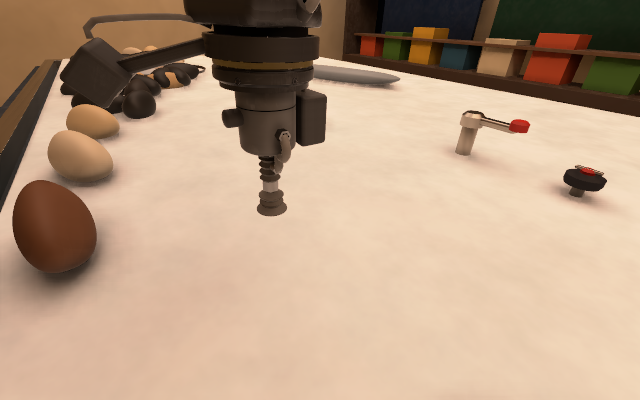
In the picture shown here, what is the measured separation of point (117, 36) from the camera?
2660 mm

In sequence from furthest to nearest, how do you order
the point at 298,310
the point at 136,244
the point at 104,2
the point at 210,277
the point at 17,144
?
the point at 104,2
the point at 17,144
the point at 136,244
the point at 210,277
the point at 298,310

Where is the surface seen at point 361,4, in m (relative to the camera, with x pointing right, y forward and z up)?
(0.430, 3.053, 2.024)

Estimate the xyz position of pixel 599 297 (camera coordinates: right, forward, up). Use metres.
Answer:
(0.260, 0.275, -0.091)

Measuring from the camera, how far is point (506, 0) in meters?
2.530

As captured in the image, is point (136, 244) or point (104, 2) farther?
point (104, 2)

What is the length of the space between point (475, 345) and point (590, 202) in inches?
13.96

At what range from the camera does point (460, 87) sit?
1211 mm

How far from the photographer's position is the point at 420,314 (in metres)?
0.251

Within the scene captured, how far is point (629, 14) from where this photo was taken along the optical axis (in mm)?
1981

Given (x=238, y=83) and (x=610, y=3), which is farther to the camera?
(x=610, y=3)

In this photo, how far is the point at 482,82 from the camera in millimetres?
2121

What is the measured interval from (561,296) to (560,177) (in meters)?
0.315

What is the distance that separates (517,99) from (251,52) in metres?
1.188

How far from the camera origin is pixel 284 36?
0.160 metres

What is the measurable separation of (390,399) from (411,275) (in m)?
0.120

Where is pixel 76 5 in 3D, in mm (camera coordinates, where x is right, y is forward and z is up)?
(-2008, 2432, 1604)

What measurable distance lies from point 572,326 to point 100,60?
0.379 metres

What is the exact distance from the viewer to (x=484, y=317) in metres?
0.251

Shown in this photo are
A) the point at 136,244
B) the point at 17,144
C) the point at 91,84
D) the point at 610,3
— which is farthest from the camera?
the point at 610,3

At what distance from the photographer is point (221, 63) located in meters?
0.166

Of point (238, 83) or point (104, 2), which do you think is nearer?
point (238, 83)

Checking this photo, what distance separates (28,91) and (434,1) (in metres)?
3.436
